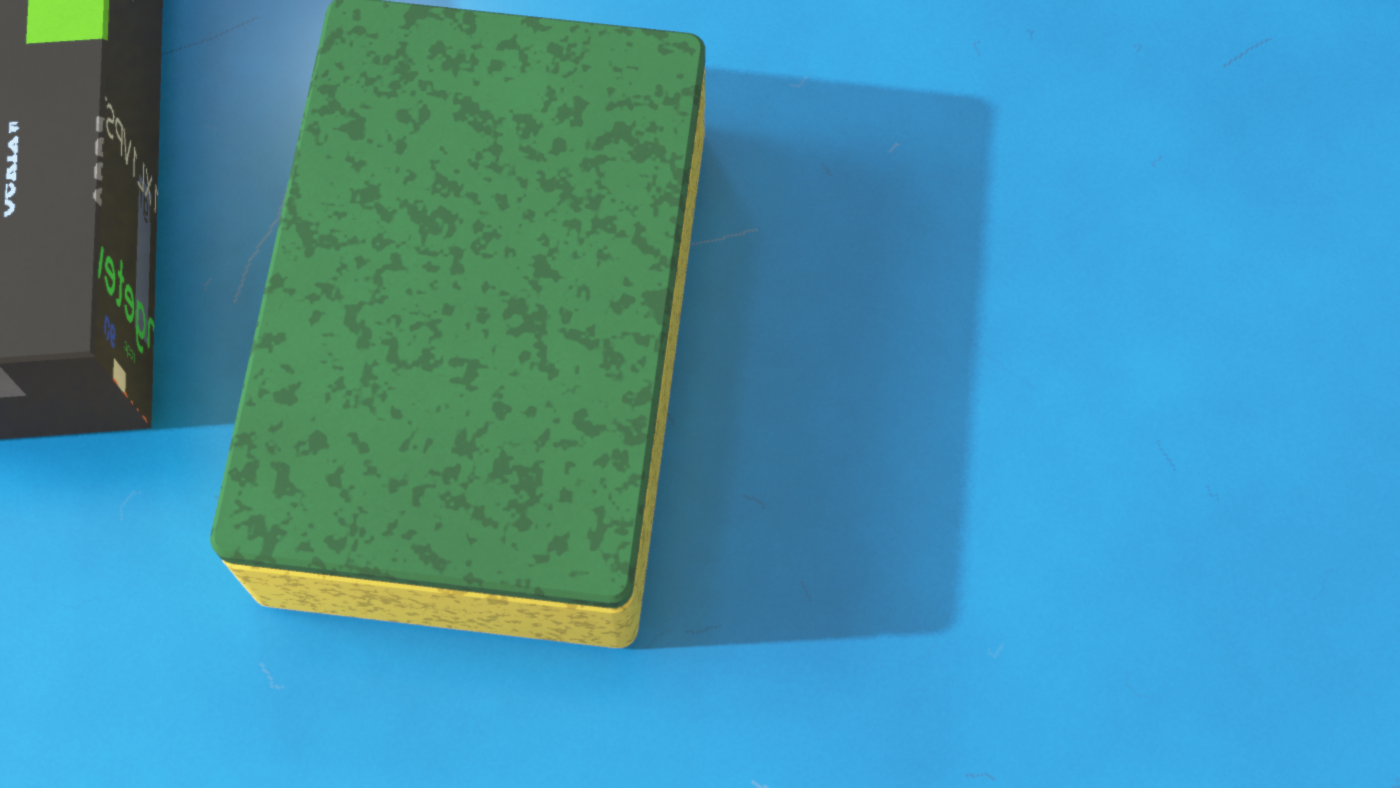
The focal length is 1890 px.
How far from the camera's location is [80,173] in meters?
0.350

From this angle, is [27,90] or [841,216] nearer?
[27,90]

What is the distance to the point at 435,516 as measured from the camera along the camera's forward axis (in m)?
0.329

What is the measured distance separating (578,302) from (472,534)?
4.7 cm

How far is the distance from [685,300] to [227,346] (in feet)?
0.305

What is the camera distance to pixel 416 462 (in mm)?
333

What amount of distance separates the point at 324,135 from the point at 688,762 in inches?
5.36

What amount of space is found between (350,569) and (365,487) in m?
0.015

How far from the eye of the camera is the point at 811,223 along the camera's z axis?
15.39 inches

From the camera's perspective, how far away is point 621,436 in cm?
33.5

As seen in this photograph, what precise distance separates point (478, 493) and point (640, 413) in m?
0.032

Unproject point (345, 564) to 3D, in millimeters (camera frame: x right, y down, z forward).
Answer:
(-61, 29, 326)

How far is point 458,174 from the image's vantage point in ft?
1.159

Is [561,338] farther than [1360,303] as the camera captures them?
No

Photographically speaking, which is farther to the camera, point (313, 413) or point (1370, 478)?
point (1370, 478)

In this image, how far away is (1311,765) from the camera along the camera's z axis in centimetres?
35.1

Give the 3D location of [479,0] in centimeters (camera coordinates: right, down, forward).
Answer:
(-4.8, -8.5, 41.0)

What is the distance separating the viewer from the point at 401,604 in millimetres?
344

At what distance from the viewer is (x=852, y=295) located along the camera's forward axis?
0.385 meters

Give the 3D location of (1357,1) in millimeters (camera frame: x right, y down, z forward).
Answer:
(143, -85, 411)
